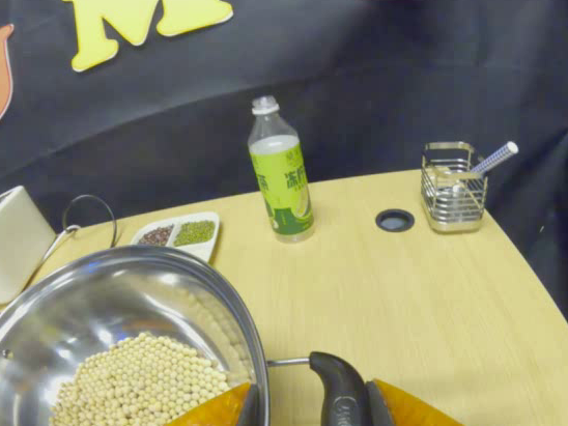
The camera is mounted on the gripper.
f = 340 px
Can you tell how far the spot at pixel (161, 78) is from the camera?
23.8 inches, roughly.

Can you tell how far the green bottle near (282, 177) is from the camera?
16.0 inches, roughly.

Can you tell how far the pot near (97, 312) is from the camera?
9.8 inches, roughly.

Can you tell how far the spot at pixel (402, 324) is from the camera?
12.0 inches, roughly.

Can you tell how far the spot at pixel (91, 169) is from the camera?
27.5 inches, roughly.

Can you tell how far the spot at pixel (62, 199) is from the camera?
29.0 inches, roughly.

